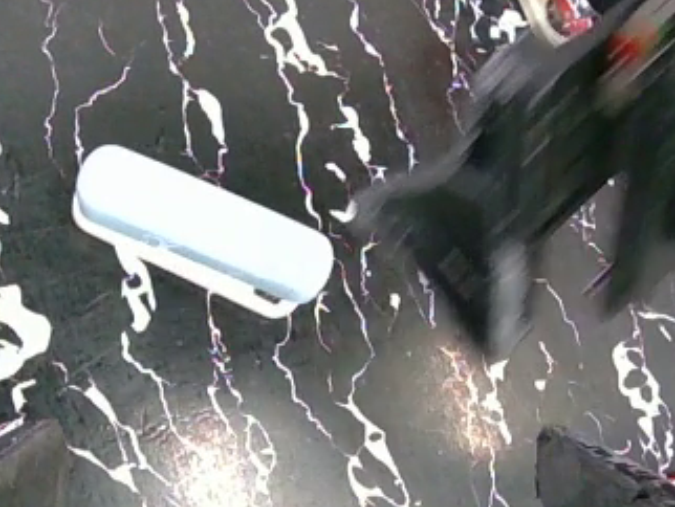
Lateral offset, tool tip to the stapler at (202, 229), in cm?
The sideways correction needed to align the end effector with the stapler at (202, 229) is 3.9 cm left.
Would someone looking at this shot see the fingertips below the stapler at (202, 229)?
Yes.
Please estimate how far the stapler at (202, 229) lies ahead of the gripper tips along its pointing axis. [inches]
The stapler at (202, 229) lies ahead of the gripper tips, along the gripper axis, by 6.1 in.
